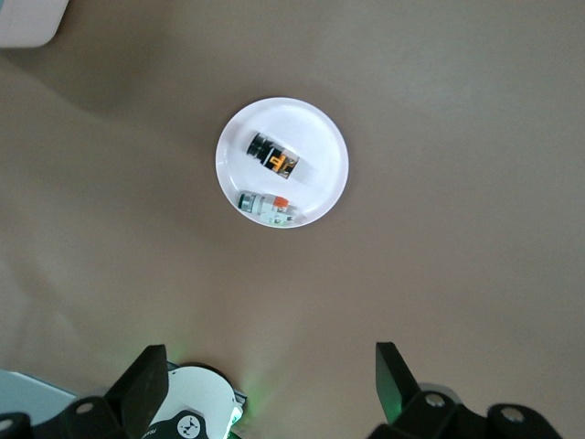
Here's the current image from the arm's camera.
The spot at (276, 219) sits 509mm from the camera.
Between the spot at (492, 326) and the spot at (178, 73), the object deeper in the scene is the spot at (492, 326).
The photo places the small pale plate at (327, 128) at a depth of 469mm.
In the real scene, the orange switch at (274, 159) and the spot at (362, 145) are separated by 123mm, point to point.
The spot at (191, 398) sits deeper in the scene than the spot at (362, 145), by 134mm.
The segment joining the spot at (191, 398) and the small pale plate at (327, 128) has a length of 513mm.
The distance between the camera and the spot at (366, 177) comes out to 502mm.
